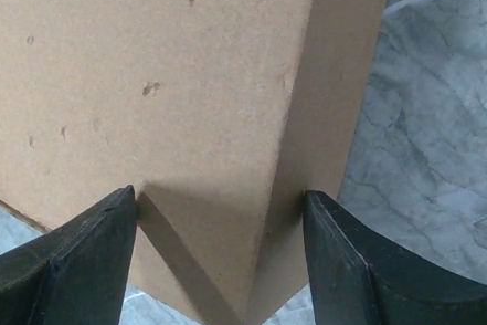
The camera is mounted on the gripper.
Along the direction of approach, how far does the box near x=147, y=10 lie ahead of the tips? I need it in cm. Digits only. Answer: 3.8
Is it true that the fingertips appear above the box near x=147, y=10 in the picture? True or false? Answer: false
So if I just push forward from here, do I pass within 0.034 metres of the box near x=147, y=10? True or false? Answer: false
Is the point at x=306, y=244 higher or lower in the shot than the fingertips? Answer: lower
